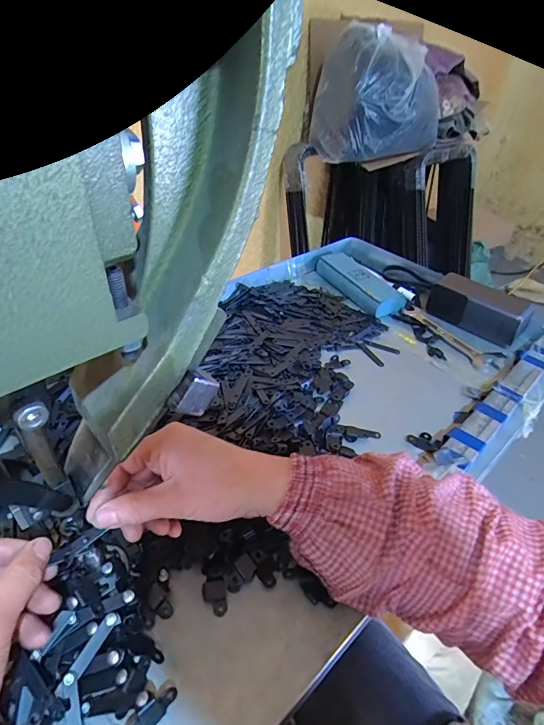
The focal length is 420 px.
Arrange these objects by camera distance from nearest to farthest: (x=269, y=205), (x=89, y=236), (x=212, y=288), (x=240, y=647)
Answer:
1. (x=89, y=236)
2. (x=212, y=288)
3. (x=240, y=647)
4. (x=269, y=205)

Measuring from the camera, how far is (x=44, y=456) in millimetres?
224

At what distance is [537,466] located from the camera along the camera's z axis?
1.506m

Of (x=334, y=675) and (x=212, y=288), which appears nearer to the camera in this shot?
(x=212, y=288)

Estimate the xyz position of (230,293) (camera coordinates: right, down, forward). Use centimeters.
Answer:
(-6.0, -10.1, 61.0)

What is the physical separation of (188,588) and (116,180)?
0.975 feet

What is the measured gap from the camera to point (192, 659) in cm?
28.7

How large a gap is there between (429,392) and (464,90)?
129.4cm

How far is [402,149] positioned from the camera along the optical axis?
128.6cm

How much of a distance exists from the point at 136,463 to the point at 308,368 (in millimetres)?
258

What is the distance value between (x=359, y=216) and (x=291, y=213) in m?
0.295

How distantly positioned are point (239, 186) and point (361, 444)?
1.053 ft

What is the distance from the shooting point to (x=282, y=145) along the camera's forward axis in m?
1.433

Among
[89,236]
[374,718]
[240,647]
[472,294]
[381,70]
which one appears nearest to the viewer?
[89,236]

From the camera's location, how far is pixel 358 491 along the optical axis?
0.284m

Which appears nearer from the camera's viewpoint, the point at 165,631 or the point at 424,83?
the point at 165,631

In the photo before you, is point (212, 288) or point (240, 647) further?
point (240, 647)

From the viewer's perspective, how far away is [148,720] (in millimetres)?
253

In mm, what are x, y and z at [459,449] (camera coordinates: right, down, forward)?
(184, 85, 411)

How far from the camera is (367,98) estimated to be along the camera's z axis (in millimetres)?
1138

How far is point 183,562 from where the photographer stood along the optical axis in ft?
1.096

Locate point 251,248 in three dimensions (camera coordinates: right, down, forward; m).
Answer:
(-0.076, -0.426, 1.563)

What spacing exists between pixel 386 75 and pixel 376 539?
1236 mm
